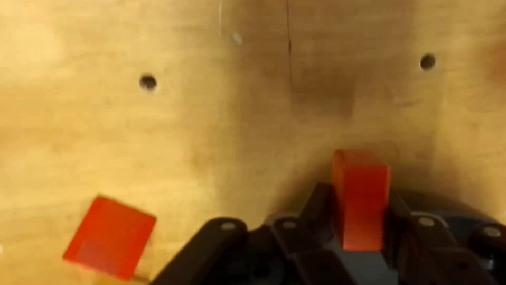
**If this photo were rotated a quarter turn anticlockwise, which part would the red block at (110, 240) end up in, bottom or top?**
bottom

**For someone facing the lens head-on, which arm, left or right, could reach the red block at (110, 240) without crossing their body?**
right

